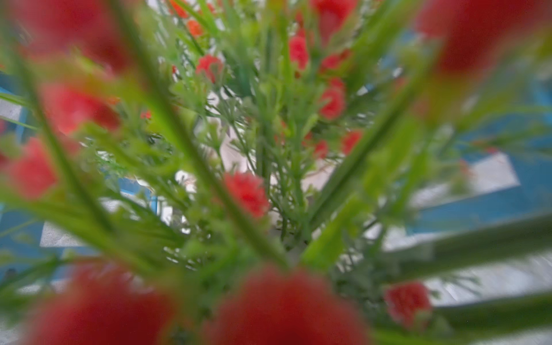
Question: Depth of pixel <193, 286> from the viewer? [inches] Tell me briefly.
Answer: Roughly 3.1in from the viewpoint.

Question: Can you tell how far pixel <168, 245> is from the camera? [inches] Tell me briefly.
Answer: Its depth is about 2.7in.

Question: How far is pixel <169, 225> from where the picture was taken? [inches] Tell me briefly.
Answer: Close to 3.0in.

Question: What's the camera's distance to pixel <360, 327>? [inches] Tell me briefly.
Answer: Maybe 2.6in.

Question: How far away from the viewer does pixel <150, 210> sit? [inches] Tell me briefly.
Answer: Maybe 3.0in.

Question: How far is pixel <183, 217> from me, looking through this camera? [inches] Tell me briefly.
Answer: I'd estimate 3.0in.

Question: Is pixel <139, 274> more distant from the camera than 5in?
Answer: nope

